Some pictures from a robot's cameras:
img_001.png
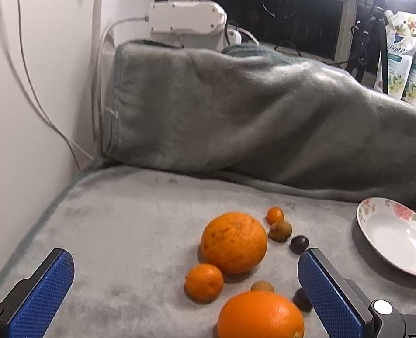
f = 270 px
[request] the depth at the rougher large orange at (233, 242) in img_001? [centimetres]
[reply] Estimated at 26.4 cm.
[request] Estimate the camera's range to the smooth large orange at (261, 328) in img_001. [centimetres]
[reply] I'd estimate 16.9 cm.
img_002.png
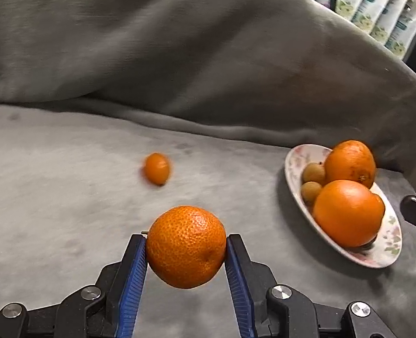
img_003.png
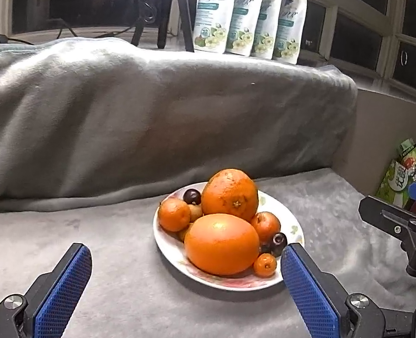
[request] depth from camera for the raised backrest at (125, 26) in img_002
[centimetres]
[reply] Depth: 21.6 cm.
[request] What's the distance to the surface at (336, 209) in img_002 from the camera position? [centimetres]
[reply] It's 22.5 cm away.
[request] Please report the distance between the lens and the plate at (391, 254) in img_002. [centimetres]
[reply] Around 23.4 cm.
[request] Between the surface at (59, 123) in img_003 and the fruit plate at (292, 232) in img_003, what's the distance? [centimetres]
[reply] I get 31.0 cm.
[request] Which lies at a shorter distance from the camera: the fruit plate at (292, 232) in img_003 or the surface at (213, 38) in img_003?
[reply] It's the fruit plate at (292, 232) in img_003.
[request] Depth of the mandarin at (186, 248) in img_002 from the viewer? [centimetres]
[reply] It's roughly 10.2 cm from the lens.
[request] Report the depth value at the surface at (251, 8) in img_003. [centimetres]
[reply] 48.1 cm from the camera.
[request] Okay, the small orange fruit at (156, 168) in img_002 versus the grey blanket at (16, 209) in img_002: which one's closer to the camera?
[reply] The grey blanket is nearer the lens.
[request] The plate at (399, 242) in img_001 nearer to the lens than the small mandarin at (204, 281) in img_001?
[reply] No.
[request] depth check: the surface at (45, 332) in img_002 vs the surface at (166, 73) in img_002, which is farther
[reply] The surface at (166, 73) in img_002 is deeper.
